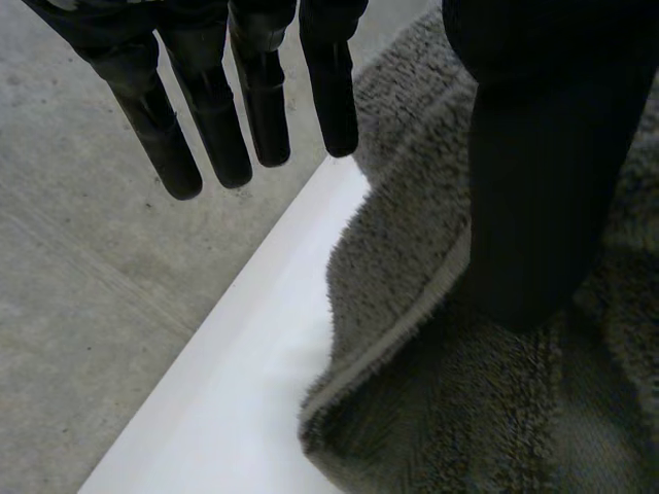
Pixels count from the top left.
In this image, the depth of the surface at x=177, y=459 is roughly 12.7 inches.
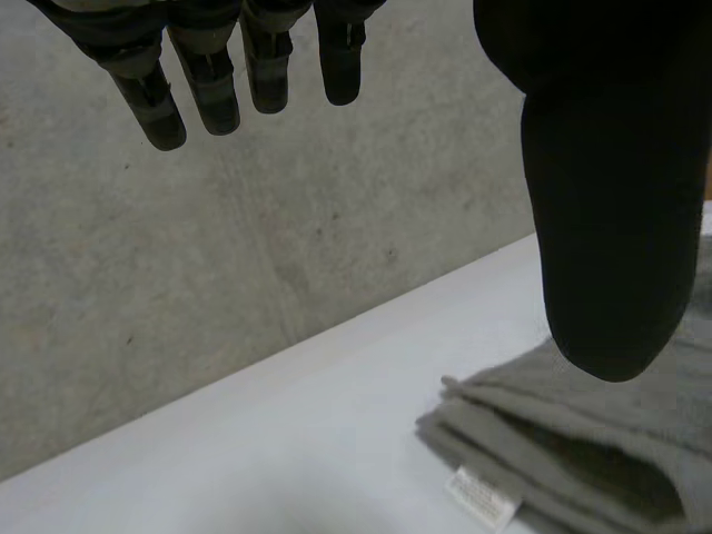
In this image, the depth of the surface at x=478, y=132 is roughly 34.0 inches.
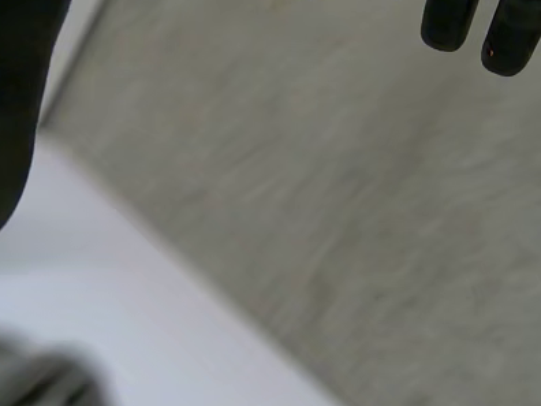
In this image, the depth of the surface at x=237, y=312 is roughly 30.8 inches.
